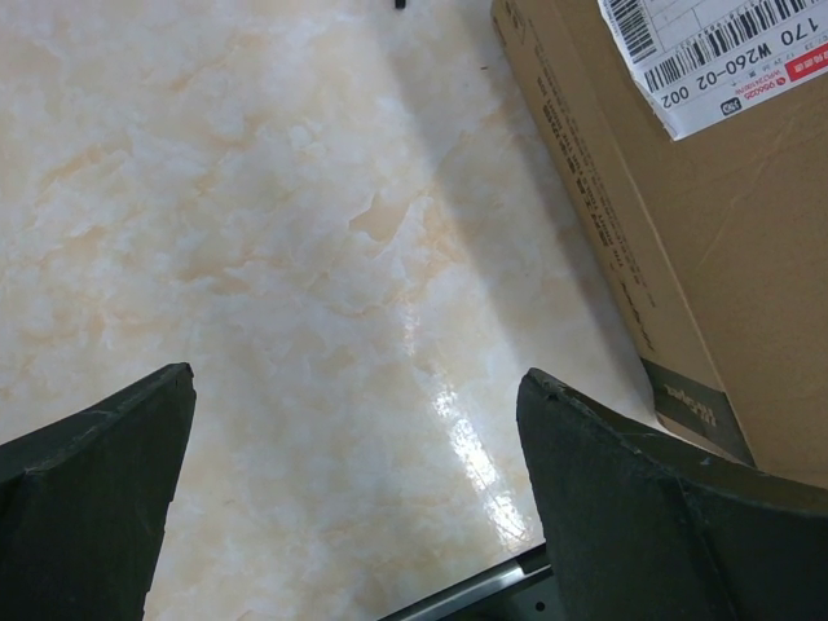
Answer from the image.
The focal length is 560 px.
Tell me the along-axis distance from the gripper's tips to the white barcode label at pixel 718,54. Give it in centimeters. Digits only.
12.4
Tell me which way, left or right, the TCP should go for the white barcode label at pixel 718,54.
right
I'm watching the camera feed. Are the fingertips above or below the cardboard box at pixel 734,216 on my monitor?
Below.
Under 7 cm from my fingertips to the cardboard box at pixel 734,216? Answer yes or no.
No.
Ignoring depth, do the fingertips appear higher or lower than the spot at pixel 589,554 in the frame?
Higher.
